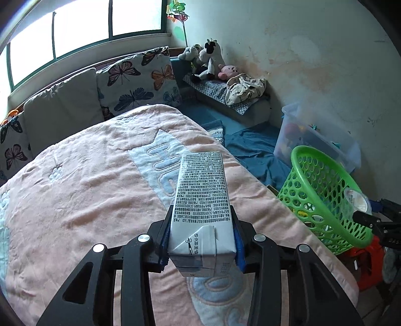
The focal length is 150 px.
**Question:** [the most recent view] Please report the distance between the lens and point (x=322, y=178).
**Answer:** 32.4 cm

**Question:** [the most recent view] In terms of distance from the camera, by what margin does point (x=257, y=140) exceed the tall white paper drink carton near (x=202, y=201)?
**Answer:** 69.5 cm

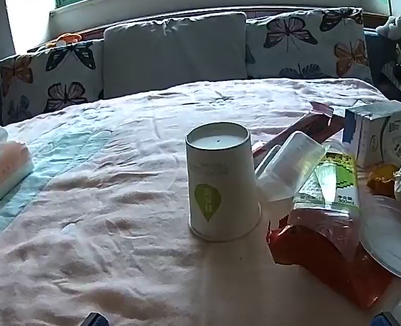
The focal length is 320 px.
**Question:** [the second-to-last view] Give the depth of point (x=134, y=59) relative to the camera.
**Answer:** 73.7 cm

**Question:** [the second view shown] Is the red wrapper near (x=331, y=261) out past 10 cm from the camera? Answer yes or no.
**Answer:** Yes

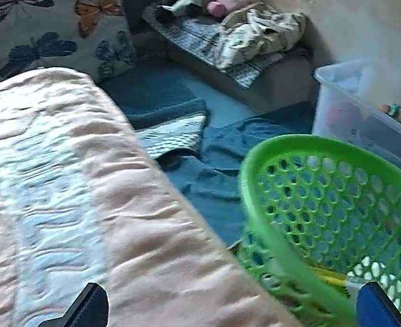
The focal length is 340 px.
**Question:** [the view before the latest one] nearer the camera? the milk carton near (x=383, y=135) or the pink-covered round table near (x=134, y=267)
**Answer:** The pink-covered round table

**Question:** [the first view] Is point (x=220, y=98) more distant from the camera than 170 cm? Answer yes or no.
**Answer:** No

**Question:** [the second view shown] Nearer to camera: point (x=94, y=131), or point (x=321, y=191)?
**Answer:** Point (x=321, y=191)

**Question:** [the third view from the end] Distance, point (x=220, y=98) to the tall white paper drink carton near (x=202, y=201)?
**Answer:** 97.7 cm

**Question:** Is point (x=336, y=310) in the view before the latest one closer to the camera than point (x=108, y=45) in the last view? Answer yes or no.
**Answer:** Yes

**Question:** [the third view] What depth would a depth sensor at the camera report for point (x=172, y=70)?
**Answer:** 123.1 cm

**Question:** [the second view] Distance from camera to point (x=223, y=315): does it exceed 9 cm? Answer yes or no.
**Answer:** Yes

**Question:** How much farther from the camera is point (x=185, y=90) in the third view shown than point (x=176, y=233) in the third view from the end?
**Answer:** 100.7 cm

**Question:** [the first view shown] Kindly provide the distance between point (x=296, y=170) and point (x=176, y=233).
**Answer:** 21.2 cm

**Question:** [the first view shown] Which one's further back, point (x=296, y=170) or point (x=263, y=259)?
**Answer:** Point (x=296, y=170)

